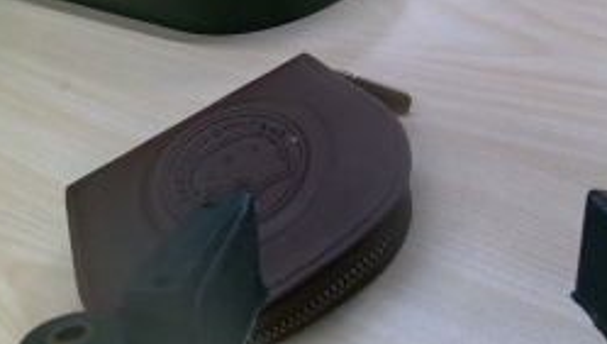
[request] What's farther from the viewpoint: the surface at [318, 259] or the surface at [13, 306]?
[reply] The surface at [13, 306] is the more distant one.
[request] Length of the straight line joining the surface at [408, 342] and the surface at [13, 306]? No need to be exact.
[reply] My estimate is 14 centimeters.
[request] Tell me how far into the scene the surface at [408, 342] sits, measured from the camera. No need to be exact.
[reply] The surface at [408, 342] sits about 15 centimeters away.
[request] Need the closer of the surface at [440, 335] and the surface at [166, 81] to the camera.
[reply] The surface at [440, 335], it seems.
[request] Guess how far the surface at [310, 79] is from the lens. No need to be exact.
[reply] It's about 19 centimeters away.
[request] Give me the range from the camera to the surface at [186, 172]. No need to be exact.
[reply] Around 18 centimeters.
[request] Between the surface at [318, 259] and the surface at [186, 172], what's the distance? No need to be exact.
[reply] Approximately 6 centimeters.
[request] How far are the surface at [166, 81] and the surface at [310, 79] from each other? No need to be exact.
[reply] Around 9 centimeters, point to point.
